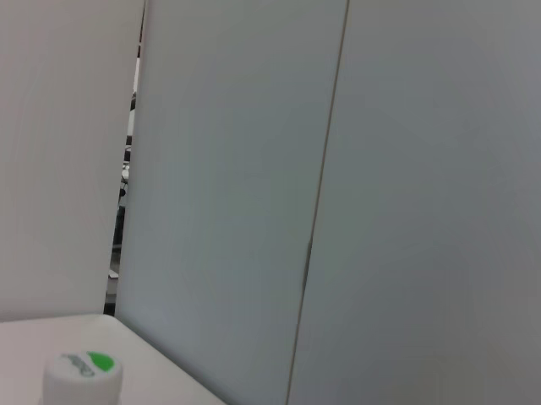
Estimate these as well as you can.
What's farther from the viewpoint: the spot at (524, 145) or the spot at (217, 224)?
Comparing the spot at (217, 224) and the spot at (524, 145), the more distant object is the spot at (217, 224).
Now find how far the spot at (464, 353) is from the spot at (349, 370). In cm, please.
The estimated distance from the spot at (464, 353) to the spot at (349, 370) is 11.1 cm.
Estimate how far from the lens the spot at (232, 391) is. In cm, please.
The distance between the camera and the spot at (232, 391) comes out to 56.6 cm.
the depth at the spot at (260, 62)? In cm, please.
Along the camera's viewing axis, the spot at (260, 62) is 54.1 cm out.
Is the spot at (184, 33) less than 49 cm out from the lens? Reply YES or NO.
NO
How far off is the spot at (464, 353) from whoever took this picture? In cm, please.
The spot at (464, 353) sits 36.5 cm from the camera.
